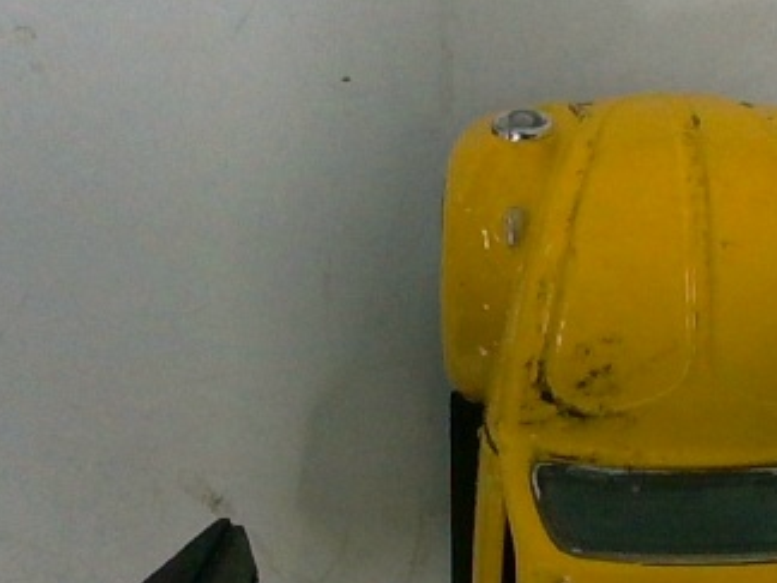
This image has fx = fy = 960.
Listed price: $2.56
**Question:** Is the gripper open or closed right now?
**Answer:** I can't tell, because only one dark tip that may be part of it is in view.

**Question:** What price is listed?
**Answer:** $2.56

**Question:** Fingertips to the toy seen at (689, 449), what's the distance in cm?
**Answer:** 2.1 cm away.

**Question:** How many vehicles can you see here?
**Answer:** Just one.

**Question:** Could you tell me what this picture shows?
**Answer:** A worn toy car sits on a plain pale surface, seen from above and partly cut off by the frame, with a dark pointed tip poking in at the bottom edge.

